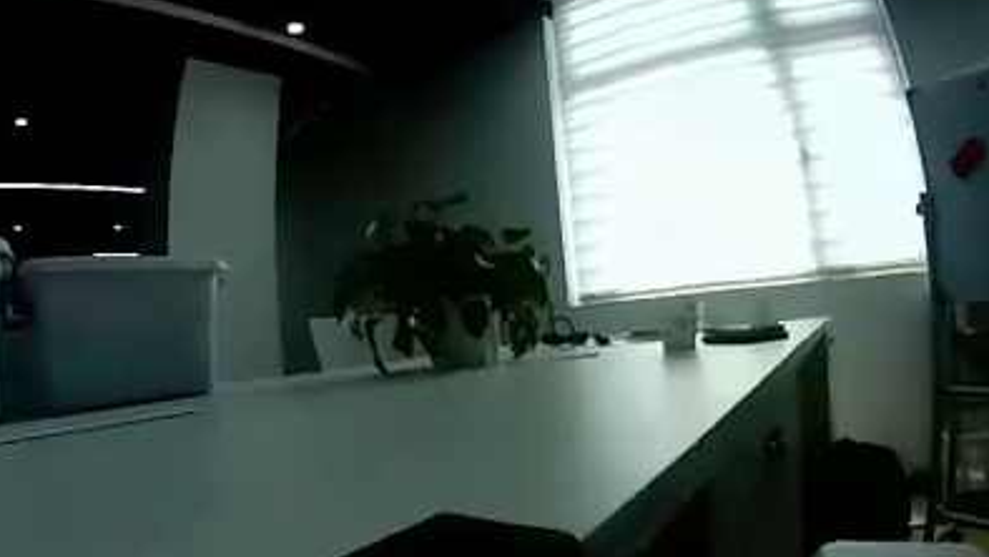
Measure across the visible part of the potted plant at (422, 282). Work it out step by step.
Physical size ≈ 39.1 cm
Edge pixels: (338, 289), (545, 273)
Size in pixels = √((545 - 338)² + (289 - 273)²) = 208 px
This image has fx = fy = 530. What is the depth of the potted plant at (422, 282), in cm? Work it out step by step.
Depth = focal length · physical size / size in pixels = 530 · 39.1 / 208 = 99.6 cm
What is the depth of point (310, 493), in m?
0.211
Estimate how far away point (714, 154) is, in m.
2.238
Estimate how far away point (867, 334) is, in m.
1.898
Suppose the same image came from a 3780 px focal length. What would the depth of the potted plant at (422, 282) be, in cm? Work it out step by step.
Depth = focal length · physical size / size in pixels = 3780 · 39.1 / 208 = 710.6 cm
